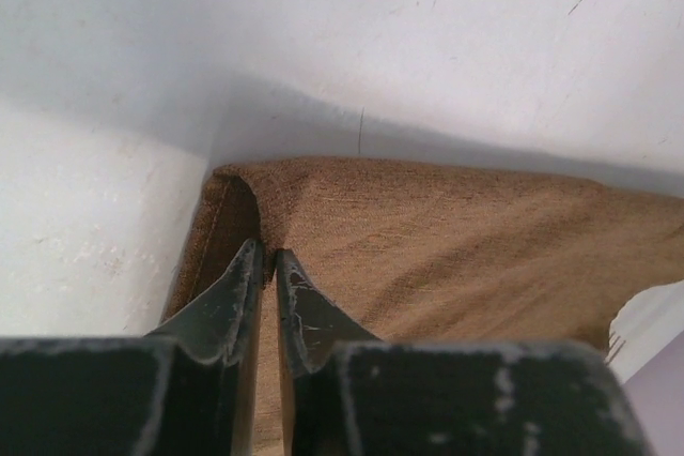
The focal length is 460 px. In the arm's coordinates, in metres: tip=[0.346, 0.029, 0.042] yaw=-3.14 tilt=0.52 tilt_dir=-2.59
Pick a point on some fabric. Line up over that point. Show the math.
Fabric: pixel (455, 253)
Going straight down, the gripper lands at: (239, 214)
Offset right in the image ≈ 0.126 m
Offset up in the image ≈ -0.069 m
Image right, in the arm's axes = (cos(yaw), sin(yaw)) = (cos(-3.14), sin(-3.14)) = (-1.000, -0.002)
Image up, in the arm's axes = (-sin(yaw), cos(yaw)) = (0.002, -1.000)
Move = offset right * image right + offset up * image up = 0.126 * (-1.000, -0.002) + (-0.069) * (0.002, -1.000) = (-0.126, 0.069) m
Target = tip + move = (0.346, 0.029) + (-0.126, 0.069) = (0.220, 0.098) m
Distance to move = sqrt((-0.126)^2 + 0.069^2) = 0.144 m
Already lined up (within 0.02 m)? 0.144 >= 0.02, so no
